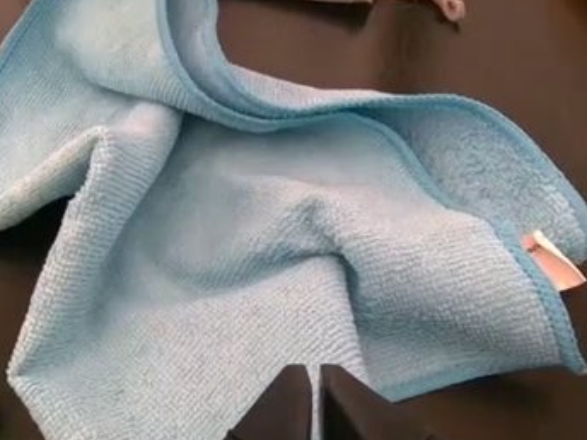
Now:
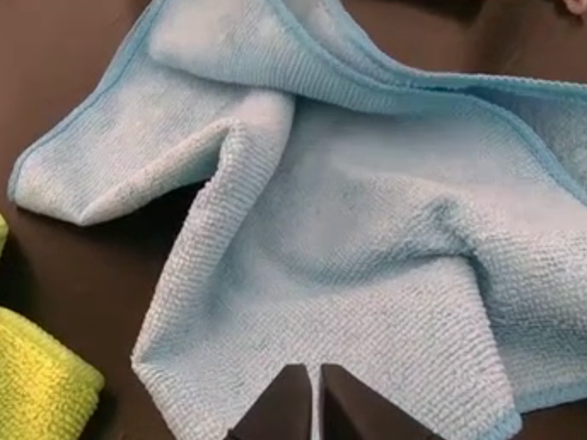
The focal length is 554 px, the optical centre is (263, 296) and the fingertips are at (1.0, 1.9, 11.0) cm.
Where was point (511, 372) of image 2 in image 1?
[381, 364]
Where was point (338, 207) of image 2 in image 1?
[219, 211]
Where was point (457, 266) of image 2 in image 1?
[326, 265]
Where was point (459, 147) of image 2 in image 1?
[331, 151]
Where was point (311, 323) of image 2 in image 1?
[187, 327]
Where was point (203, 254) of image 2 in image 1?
[77, 264]
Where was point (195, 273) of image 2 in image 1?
[69, 283]
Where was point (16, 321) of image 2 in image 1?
out of view
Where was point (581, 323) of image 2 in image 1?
[438, 313]
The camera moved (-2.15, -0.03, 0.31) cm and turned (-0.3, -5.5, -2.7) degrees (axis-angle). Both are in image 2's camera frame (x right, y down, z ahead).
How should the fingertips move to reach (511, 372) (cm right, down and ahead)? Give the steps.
Same point in image 1: (381, 364)
Lens distortion: small
With the camera's turn undone = (381, 364) rotated by (0.3, 5.5, 2.7) degrees = (434, 370)
Parallax in x = 434 − 511 = -77 px
Pixels from centre = 434 − 263 = 171 px
Depth = (focal length × move right − pixels from centre × move ahead) ÷ parallax = (554 × (-2.15) − 171 × 0.31) ÷ (-77) = (-1191.1 − 53.01) ÷ (-77) = -1244.11 ÷ (-77) = 16.2 cm
Right of the camera = (x − centre x) × depth ÷ focal length = (511 − 263) × 16.2 ÷ 554 = 7.3 cm
Down from the camera = (y − centre y) × depth ÷ focal length = (372 − 296) × 16.2 ÷ 554 = 2.2 cm
From the fingertips = (right, down, depth) − fingertips = (7.3, 2.2, 16.2) − (1.0, 1.9, 11.0) = (6.3, 0.3, 5.2) cm
Between the fingers? no
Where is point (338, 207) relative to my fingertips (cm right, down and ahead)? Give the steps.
Same point in image 1: (219, 211)
Lens distortion: small
With the camera's turn undone = (219, 211) rotated by (0.3, 5.5, 2.7) degrees = (276, 208)
Parallax in x = 276 − 338 = -62 px
Pixels from centre = 276 − 263 = 13 px
Depth = (focal length × move right − pixels from centre × move ahead) ÷ parallax = (554 × (-2.15) − 13 × 0.31) ÷ (-62) = (-1191.1 − 4.03) ÷ (-62) = -1195.13 ÷ (-62) = 19.3 cm
Right of the camera = (x − centre x) × depth ÷ focal length = (338 − 263) × 19.3 ÷ 554 = 2.6 cm
Down from the camera = (y − centre y) × depth ÷ focal length = (207 − 296) × 19.3 ÷ 554 = -3.1 cm
From the fingertips = (right, down, depth) − fingertips = (2.6, -3.1, 19.3) − (1.0, 1.9, 11.0) = (1.6, -5.0, 8.3) cm
Between the fingers? no
